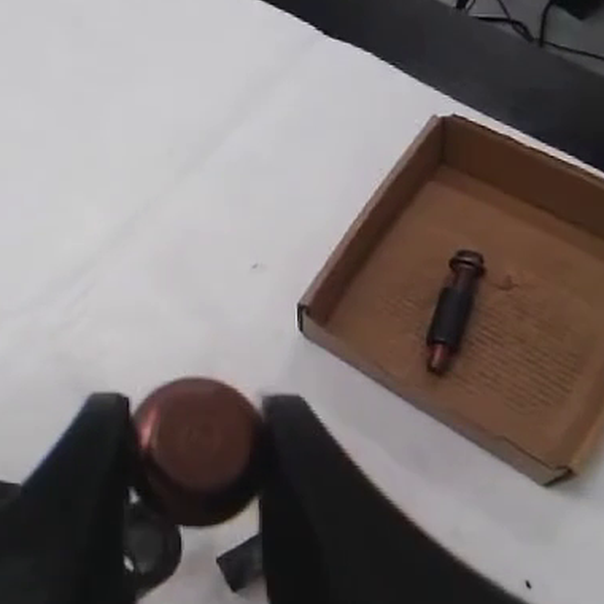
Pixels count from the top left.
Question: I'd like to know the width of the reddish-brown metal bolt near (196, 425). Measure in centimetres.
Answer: 1.6 cm

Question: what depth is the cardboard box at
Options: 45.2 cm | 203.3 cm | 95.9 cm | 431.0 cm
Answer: 45.2 cm

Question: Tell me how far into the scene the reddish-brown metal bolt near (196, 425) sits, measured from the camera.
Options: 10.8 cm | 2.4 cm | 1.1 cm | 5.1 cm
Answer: 10.8 cm

